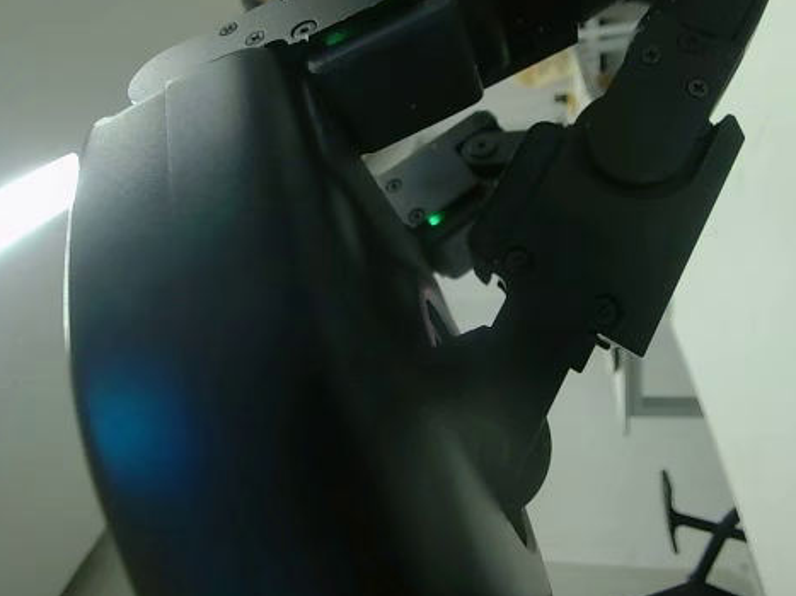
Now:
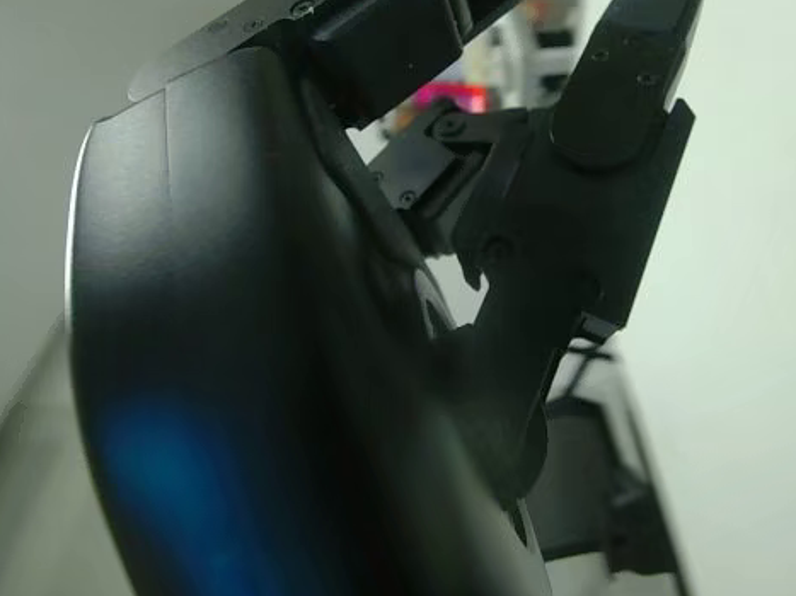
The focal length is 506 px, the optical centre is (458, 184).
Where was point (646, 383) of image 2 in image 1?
[782, 570]
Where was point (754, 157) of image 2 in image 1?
out of view
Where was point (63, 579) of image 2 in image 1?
out of view
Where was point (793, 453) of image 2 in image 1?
out of view
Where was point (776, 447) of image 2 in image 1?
out of view
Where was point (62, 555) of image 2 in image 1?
out of view
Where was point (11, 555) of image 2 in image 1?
out of view
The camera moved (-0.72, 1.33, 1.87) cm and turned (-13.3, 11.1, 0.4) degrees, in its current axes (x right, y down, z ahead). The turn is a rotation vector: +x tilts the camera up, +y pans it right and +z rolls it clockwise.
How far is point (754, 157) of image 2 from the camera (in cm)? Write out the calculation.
In image 1: out of view, so can't triangulate
Depth ≈ 30.2 cm
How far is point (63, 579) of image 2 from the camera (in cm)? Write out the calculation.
In image 1: out of view, so can't triangulate
Depth ≈ 238.7 cm
